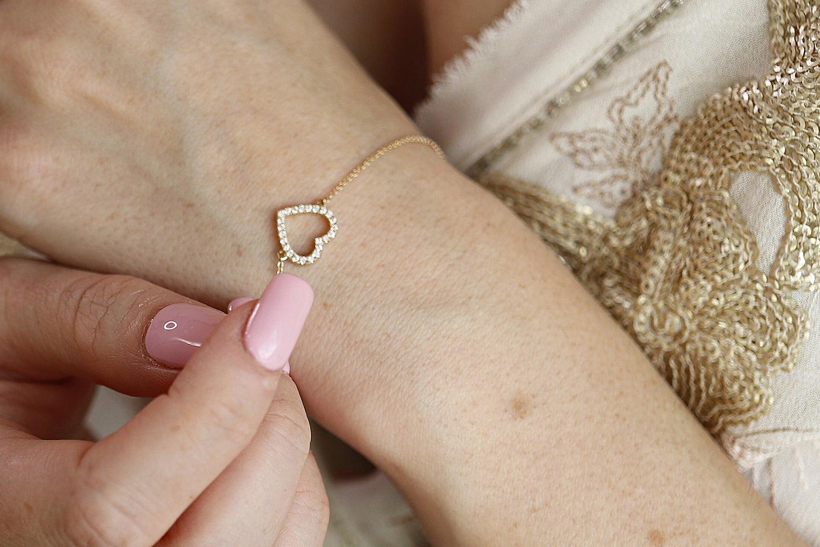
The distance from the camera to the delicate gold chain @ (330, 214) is 0.274 m.
